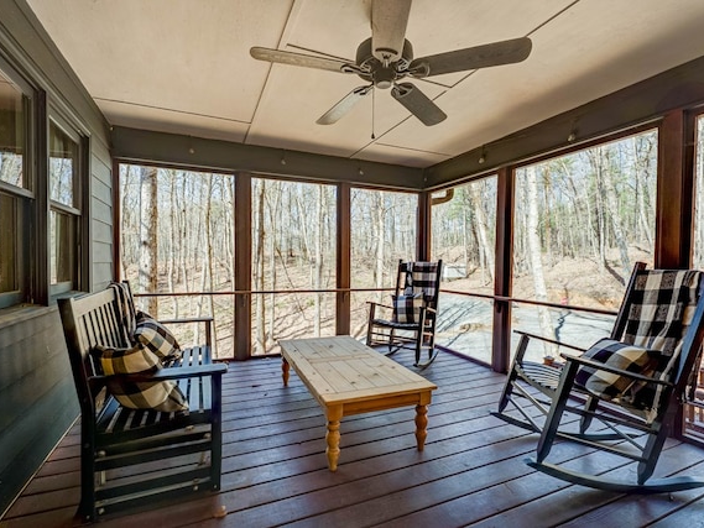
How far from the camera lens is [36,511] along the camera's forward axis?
5.02 feet

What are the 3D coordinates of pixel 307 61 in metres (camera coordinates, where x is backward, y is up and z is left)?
(-1.73, 1.03, 0.23)

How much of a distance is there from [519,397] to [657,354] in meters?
1.24

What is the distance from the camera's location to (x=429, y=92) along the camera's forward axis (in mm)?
2663

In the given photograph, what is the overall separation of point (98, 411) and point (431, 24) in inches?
104

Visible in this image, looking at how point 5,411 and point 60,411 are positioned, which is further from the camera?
point 60,411

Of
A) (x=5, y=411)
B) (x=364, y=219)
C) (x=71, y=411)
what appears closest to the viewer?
(x=5, y=411)

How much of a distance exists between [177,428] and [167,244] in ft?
9.69

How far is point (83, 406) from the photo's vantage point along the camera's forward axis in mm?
1437

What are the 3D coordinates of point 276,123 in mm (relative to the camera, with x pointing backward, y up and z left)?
(-3239, 1348, 724)

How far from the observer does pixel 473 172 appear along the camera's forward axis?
159 inches

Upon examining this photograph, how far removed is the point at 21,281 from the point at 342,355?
2070 mm

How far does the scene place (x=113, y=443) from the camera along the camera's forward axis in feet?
4.87

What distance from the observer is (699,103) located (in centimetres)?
224

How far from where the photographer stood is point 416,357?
12.3 feet

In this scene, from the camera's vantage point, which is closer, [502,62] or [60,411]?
[502,62]

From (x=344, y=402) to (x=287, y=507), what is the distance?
1.79 ft

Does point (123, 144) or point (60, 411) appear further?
point (123, 144)

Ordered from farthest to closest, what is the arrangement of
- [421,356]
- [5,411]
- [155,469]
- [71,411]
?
[421,356], [71,411], [155,469], [5,411]

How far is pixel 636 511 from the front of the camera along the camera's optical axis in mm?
1691

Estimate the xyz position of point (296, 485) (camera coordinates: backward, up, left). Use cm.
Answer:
(-178, -116, 29)

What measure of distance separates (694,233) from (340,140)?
9.84 ft

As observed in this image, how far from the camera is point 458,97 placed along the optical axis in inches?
109
